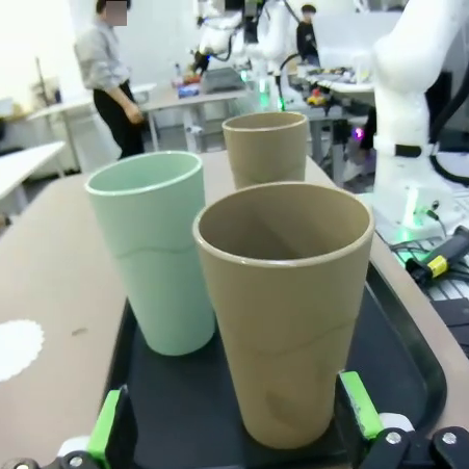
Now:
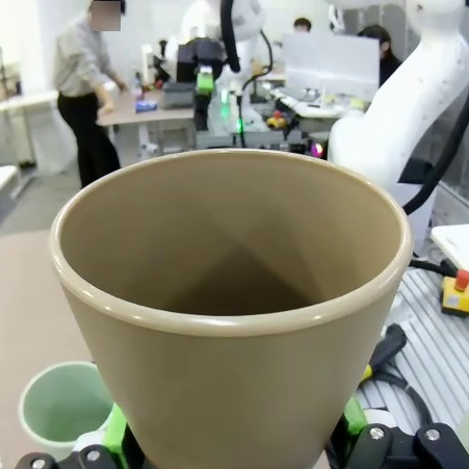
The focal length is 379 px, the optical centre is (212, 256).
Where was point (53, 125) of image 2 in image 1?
[95, 128]
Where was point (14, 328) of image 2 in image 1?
[70, 232]
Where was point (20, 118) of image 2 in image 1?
[61, 123]
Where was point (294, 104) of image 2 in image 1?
[331, 84]
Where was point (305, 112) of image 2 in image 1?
[342, 89]
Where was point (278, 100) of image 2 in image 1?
[314, 84]
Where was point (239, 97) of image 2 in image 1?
[278, 77]
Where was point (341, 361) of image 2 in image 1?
on the gripper
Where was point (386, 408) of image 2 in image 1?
[466, 300]
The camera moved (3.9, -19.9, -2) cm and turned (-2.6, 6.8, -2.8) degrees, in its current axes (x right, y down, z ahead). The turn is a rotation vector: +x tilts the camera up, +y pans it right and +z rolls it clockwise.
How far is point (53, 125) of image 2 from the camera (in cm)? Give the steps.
Same point in image 1: (95, 128)
Lens distortion: too large to triangulate
Estimated depth ≈ 333.6 cm
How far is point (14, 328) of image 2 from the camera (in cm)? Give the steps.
Same point in image 1: (70, 232)
Lens distortion: too large to triangulate
Estimated depth ≈ 57.5 cm
